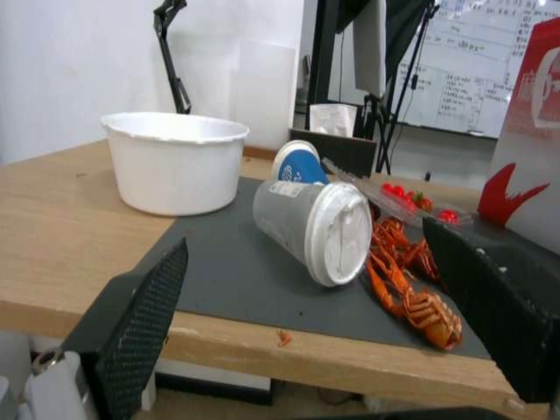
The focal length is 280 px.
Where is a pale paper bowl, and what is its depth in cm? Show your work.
Location: (174, 160)
Endpoints: (112, 160), (239, 168)
Apparent span = sqrt((239 - 112)**2 + (168 - 160)**2) = 127 px
True span ~ 18.7 cm
Distance from the camera = focal length * true span / apparent span = 280 * 18.7 / 127 = 41.2 cm
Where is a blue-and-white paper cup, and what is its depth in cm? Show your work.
Location: (297, 165)
Endpoints: (274, 158), (321, 163)
Apparent span = sqrt((321 - 274)**2 + (163 - 158)**2) = 47 px
True span ~ 8.0 cm
Distance from the camera = focal length * true span / apparent span = 280 * 8.0 / 47 = 47.7 cm
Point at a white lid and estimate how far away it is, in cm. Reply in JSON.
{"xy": [315, 227], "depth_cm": 27.9}
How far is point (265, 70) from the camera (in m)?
0.762
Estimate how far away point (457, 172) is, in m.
2.807
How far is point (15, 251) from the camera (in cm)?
30.9
